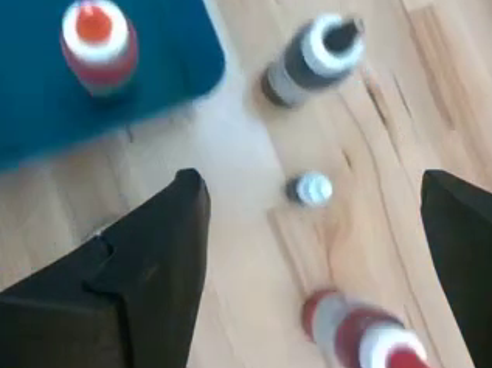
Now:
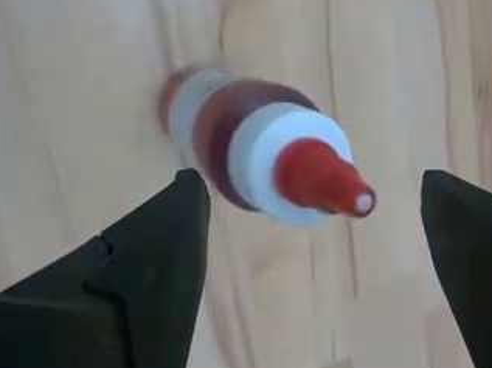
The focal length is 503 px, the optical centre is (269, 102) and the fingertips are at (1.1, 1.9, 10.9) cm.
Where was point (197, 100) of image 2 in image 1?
[332, 323]
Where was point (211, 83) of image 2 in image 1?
[337, 311]
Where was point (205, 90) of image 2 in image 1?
[335, 317]
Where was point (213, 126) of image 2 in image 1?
[347, 341]
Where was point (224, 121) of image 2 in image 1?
[352, 337]
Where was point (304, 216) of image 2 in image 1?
out of view
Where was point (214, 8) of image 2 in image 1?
[322, 251]
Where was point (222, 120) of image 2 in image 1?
[351, 336]
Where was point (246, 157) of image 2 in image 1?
[370, 359]
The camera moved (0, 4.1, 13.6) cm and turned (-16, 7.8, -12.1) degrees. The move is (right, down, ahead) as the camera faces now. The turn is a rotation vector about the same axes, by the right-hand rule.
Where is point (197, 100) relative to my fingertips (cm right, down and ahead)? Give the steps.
In image 1: (332, 323)
Lens distortion: small
With the camera's turn undone = (332, 323) rotated by (16, -7.8, 12.1) degrees = (231, 171)
Disparity in y = 171 - 100 = 71 px
Pixels from centre = 171 - 102 = 69 px
Depth = (focal length * move down - pixels from centre * move ahead) / disparity = (503 * 4.1 - 69 * 13.6) / 71 = (2062.3 - 938.4) / 71 = 1123.9 / 71 = 15.8 cm
Right of the camera = (x - centre x) * depth / focal length = (197 - 269) * 15.8 / 503 = -2.3 cm
Down from the camera = (y - centre y) * depth / focal length = (100 - 102) * 15.8 / 503 = -0.1 cm
From the fingertips = (right, down, depth) - fingertips = (-2.3, -0.1, 15.8) - (1.1, 1.9, 10.9) = (-3.4, -2.0, 4.9) cm
Between the fingers? no
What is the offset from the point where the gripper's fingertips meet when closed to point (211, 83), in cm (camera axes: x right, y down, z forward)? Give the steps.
In image 1: (337, 311)
Lens distortion: small
With the camera's turn undone = (337, 311) rotated by (16, -7.8, 12.1) degrees = (238, 162)
Disparity in y = 162 - 83 = 79 px
Pixels from centre = 162 - 102 = 60 px
Depth = (focal length * move down - pixels from centre * move ahead) / disparity = (503 * 4.1 - 60 * 13.6) / 79 = (2062.3 - 816) / 79 = 1246.3 / 79 = 15.8 cm
Right of the camera = (x - centre x) * depth / focal length = (211 - 269) * 15.8 / 503 = -1.8 cm
Down from the camera = (y - centre y) * depth / focal length = (83 - 102) * 15.8 / 503 = -0.6 cm
From the fingertips = (right, down, depth) - fingertips = (-1.8, -0.6, 15.8) - (1.1, 1.9, 10.9) = (-2.9, -2.5, 4.9) cm
Between the fingers? no
